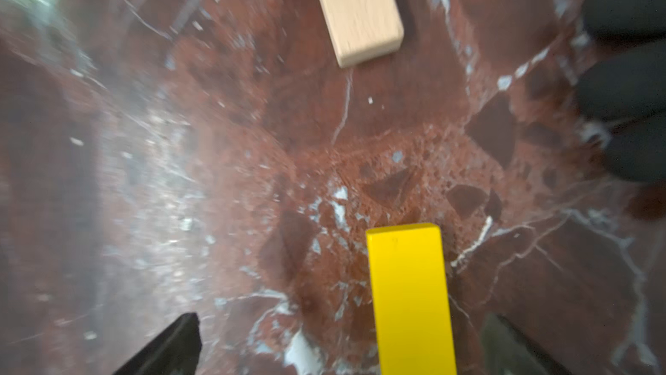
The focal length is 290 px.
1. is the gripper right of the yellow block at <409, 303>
No.
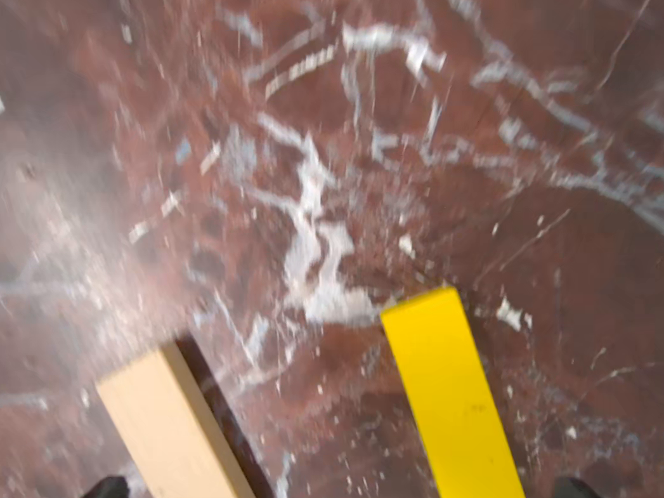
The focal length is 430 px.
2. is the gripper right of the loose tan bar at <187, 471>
Yes.
